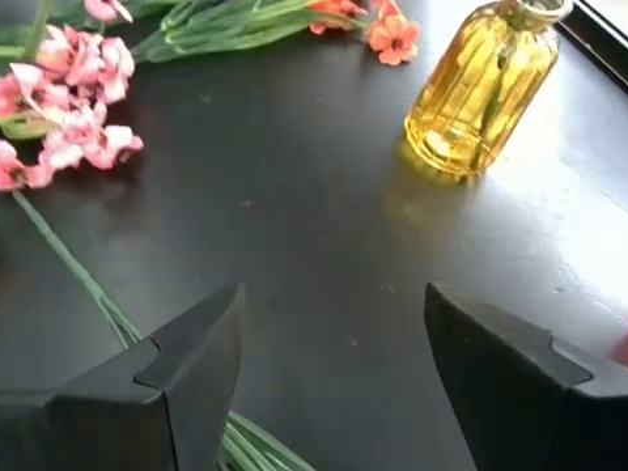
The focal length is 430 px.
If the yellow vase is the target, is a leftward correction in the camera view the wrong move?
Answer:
yes
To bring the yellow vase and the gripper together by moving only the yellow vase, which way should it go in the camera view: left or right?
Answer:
left
